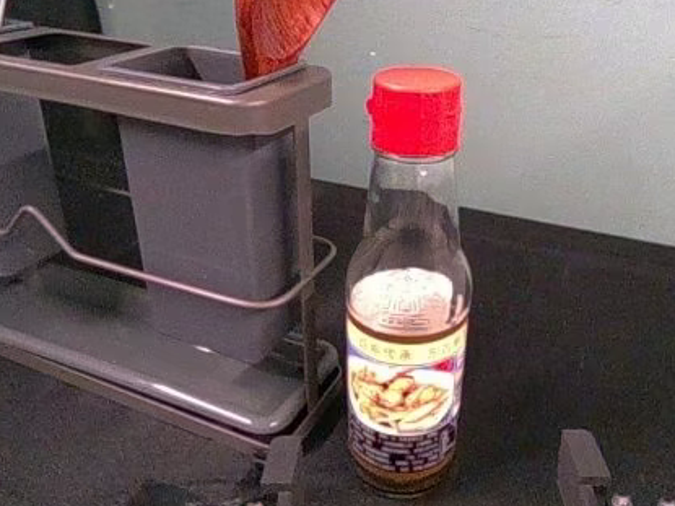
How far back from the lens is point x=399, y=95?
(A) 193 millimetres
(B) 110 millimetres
(A)
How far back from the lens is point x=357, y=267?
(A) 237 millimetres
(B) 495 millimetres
(A)
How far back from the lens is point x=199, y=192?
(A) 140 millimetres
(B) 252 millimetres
(B)
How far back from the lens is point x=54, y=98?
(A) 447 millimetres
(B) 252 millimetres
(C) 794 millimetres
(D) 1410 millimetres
(B)
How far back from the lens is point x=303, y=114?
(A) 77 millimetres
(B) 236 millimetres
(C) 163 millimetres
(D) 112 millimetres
(B)
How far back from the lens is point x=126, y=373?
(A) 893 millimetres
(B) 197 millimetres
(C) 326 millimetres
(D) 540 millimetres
(C)
